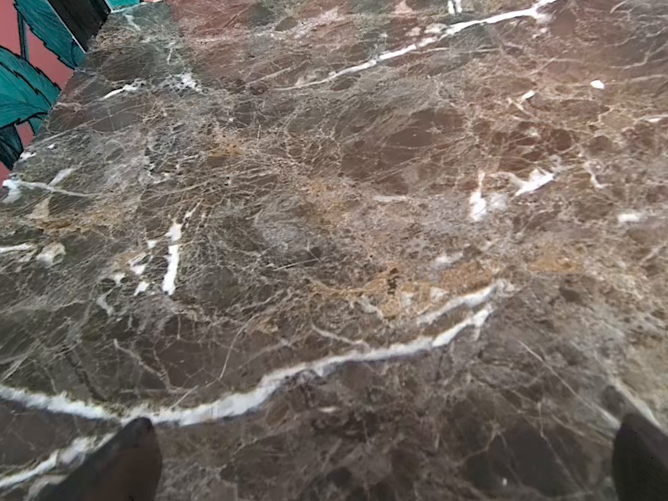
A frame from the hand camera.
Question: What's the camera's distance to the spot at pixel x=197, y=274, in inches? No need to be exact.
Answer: Approximately 9 inches

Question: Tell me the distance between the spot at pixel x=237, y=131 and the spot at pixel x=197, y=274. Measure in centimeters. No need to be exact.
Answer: Approximately 9 centimeters

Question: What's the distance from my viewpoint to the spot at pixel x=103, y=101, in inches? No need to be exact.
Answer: Approximately 13 inches

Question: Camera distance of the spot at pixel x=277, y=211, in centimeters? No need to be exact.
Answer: Approximately 24 centimeters

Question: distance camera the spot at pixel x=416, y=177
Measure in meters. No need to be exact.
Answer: Approximately 0.22 meters

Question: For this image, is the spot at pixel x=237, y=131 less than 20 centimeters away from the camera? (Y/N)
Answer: N

